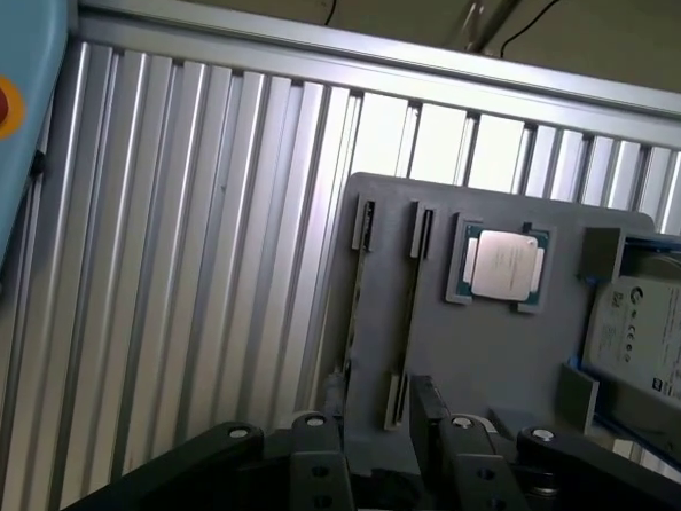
Prompt: State how much farther from the camera point (628,213) is than point (17,111).
Response: Depth difference is 0.044 metres.

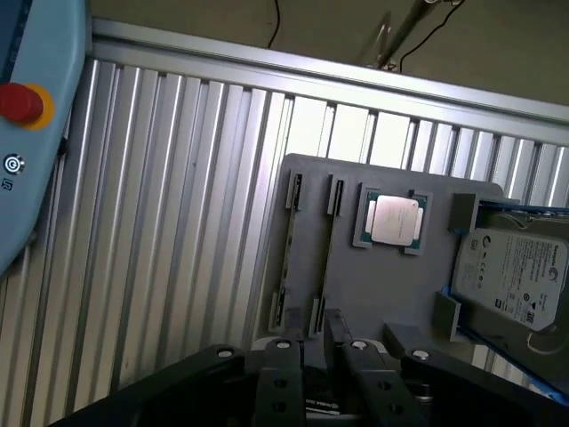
Prompt: State how much farther from the camera point (508,115) is than point (431,371).
Response: Depth difference is 0.235 metres.

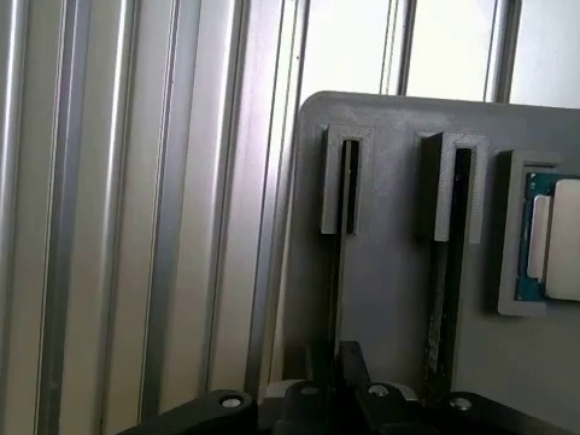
Prompt: State how much farther from the camera point (99,188) is than point (455,319).
Response: Depth difference is 0.023 metres.

